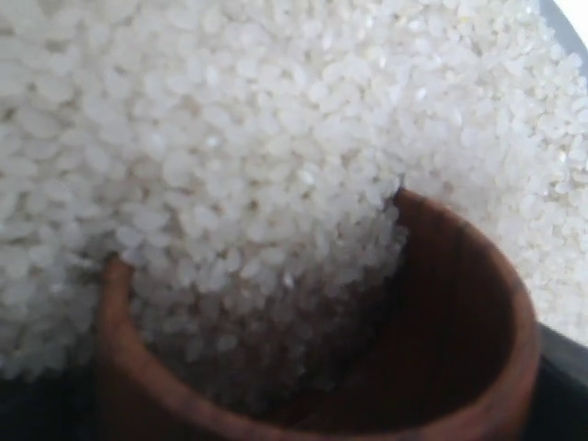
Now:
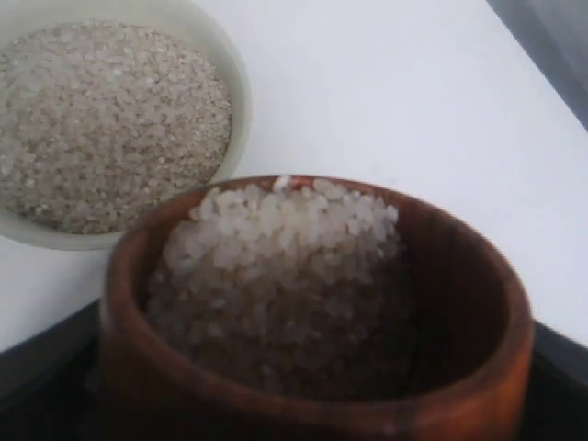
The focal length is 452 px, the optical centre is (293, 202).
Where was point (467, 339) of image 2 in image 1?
on the gripper
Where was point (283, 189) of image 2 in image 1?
moved
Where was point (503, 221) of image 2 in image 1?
out of view
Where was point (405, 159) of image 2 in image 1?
out of view
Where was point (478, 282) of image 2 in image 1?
on the gripper
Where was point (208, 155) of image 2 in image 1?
out of view
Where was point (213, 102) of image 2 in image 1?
out of view
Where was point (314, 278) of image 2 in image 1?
moved
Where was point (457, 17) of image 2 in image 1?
out of view
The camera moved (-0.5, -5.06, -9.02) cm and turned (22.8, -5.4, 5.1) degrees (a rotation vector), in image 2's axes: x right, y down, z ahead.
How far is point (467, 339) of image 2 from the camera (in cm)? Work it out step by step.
Match in image 1: it moves with the camera, so can't triangulate
Estimated depth ≈ 9.6 cm
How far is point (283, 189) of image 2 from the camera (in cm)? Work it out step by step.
Match in image 1: it moved, so can't triangulate
Estimated depth ≈ 11.0 cm
